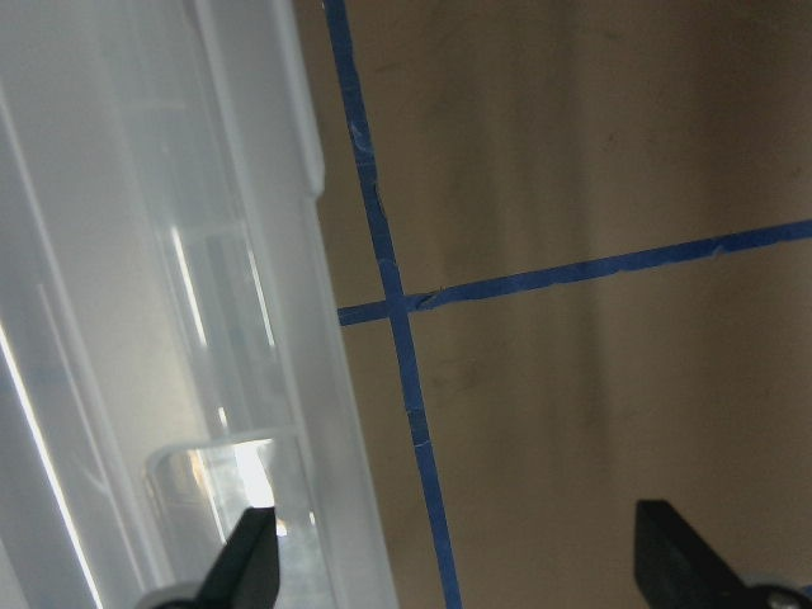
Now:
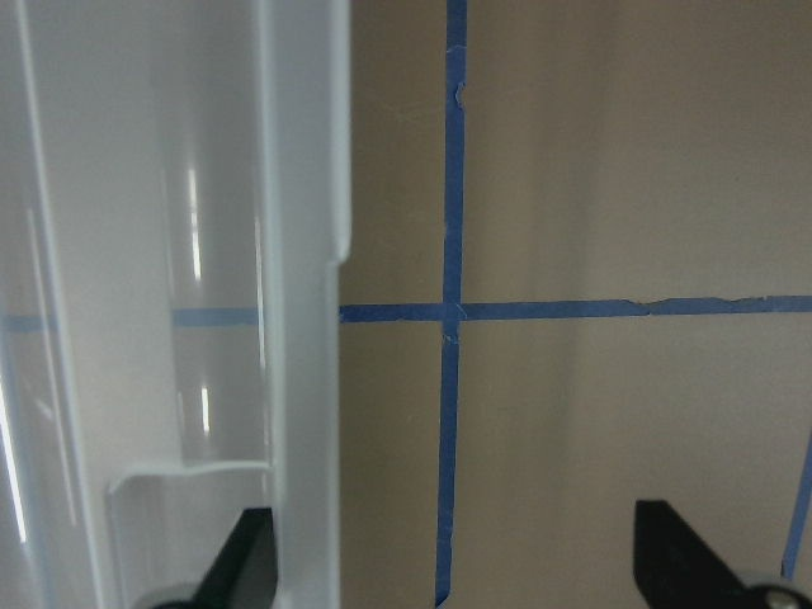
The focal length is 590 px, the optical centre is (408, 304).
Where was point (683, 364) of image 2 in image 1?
out of view
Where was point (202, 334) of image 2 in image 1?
[583, 287]
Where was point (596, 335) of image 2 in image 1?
out of view
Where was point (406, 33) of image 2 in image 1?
out of view
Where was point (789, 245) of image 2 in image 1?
out of view
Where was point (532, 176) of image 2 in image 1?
out of view
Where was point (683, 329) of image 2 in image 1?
out of view
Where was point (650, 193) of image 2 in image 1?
out of view
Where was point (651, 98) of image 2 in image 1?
out of view
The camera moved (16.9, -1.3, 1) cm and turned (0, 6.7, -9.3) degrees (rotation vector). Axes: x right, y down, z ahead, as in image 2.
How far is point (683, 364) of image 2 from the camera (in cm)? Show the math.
In image 1: out of view, so can't triangulate
Estimated depth ~ 35.3 cm
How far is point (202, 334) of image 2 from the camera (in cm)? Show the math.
In image 1: (583, 287)
Lens distortion: small
Corrected for the turn = (583, 287) rotated by (0, -6.7, 9.3) degrees = (511, 310)
Parallax in x = 511 - 202 = 309 px
Pixels from centre = 511 - 408 = 103 px
Depth = (focal length * move right - pixels from centre * move ahead) / parallax = (590 * 16.9 - 103 * 1) / 309 = (9971 - 103) / 309 = 9868 / 309 = 31.9 cm
